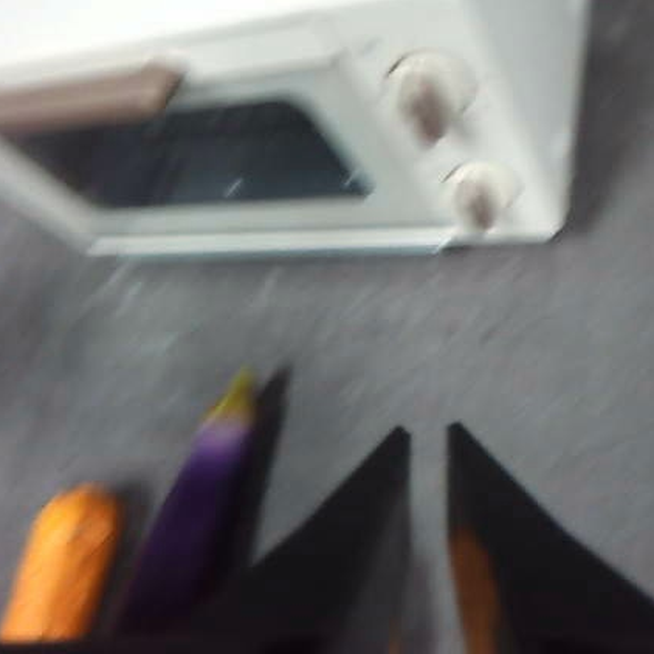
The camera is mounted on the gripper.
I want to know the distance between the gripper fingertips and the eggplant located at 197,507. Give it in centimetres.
30.0 centimetres
